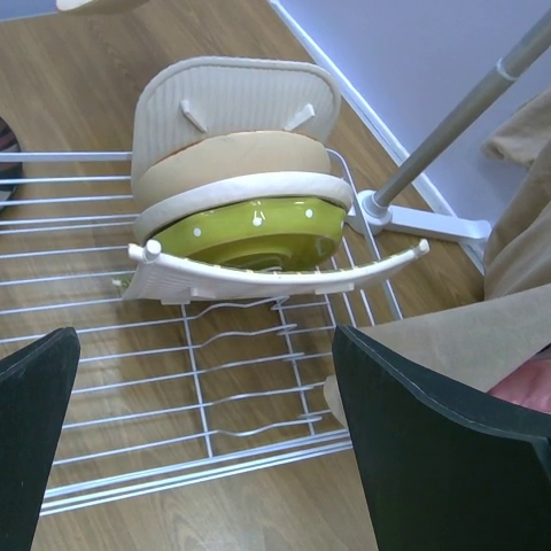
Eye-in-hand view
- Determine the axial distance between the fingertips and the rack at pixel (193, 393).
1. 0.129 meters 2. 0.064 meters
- 1. 0.129 meters
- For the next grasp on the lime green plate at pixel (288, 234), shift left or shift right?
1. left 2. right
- 2. right
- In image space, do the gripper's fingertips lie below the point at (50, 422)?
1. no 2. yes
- 1. no
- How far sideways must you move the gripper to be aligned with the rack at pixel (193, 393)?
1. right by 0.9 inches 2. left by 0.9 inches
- 2. left by 0.9 inches
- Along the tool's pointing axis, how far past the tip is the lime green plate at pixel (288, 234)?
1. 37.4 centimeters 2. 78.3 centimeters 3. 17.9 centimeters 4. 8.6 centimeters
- 3. 17.9 centimeters
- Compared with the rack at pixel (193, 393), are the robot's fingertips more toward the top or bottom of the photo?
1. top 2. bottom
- 1. top
